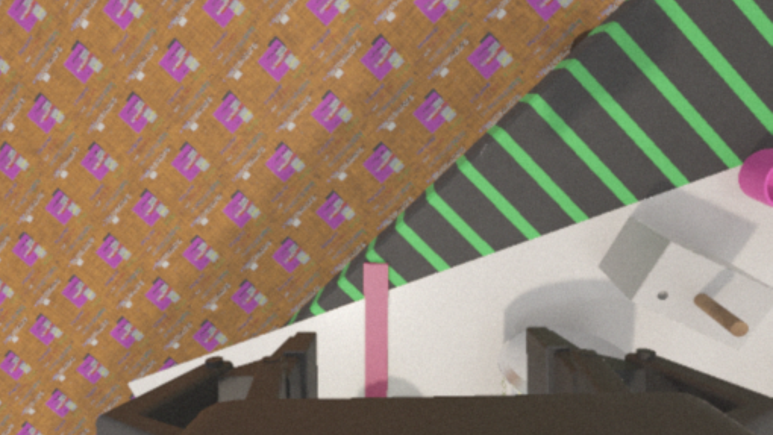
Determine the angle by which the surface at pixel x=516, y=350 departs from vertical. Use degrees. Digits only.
1

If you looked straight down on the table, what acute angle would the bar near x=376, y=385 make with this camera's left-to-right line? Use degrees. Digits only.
90

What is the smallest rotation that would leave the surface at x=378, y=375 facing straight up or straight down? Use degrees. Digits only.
0

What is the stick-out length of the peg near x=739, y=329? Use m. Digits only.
0.028

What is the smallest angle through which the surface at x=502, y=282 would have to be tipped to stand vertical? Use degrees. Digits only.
90

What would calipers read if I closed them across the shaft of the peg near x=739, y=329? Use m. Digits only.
0.007

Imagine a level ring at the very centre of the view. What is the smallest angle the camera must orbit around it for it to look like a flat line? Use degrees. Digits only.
73

